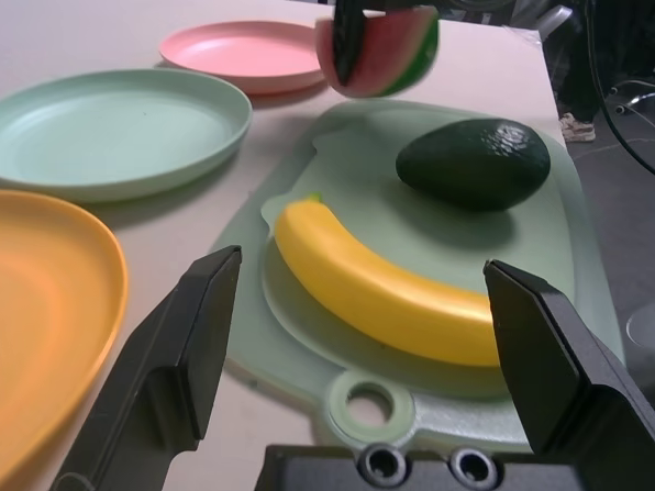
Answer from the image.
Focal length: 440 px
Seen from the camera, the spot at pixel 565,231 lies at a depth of 27 cm.
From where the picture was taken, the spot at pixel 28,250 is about 23 cm away.
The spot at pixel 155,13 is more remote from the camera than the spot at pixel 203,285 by 51 cm.
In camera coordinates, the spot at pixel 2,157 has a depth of 29 cm.
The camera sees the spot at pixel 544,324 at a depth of 9 cm.
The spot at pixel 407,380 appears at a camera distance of 18 cm.
